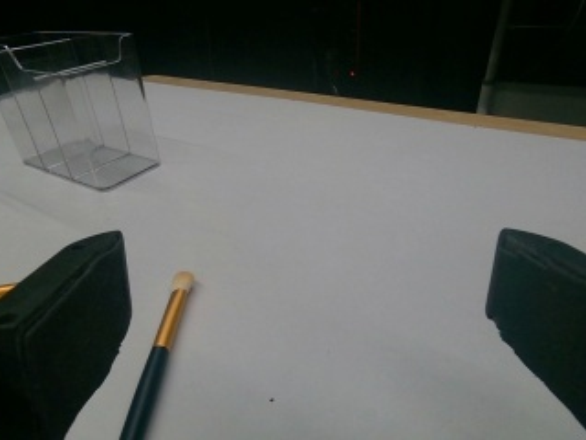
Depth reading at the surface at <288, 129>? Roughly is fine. 39 cm
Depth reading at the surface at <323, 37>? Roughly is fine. 187 cm
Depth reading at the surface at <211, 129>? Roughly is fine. 40 cm
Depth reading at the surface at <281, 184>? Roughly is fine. 29 cm
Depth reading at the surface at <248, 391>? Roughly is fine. 15 cm
